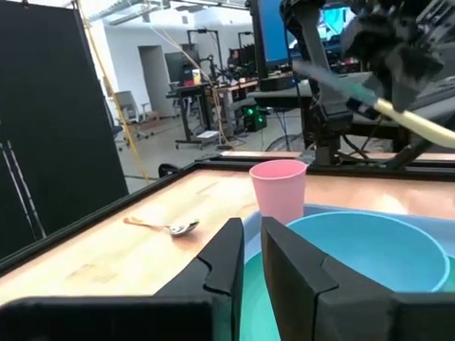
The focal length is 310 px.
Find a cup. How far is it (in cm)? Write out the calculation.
Pixel: (280, 189)
Endpoints: (255, 191), (304, 191)
Apparent size = 304 - 255 = 49 px
True size ≈ 7.1 cm
Depth = focal length × true size / apparent size = 310 × 7.1 / 49 = 44.9 cm
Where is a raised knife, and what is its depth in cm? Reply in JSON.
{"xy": [426, 127], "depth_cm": 33.5}
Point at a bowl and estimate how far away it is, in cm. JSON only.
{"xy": [369, 241], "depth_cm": 32.8}
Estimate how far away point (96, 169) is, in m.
2.71
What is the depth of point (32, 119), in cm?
220.1
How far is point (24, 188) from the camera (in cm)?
220.0
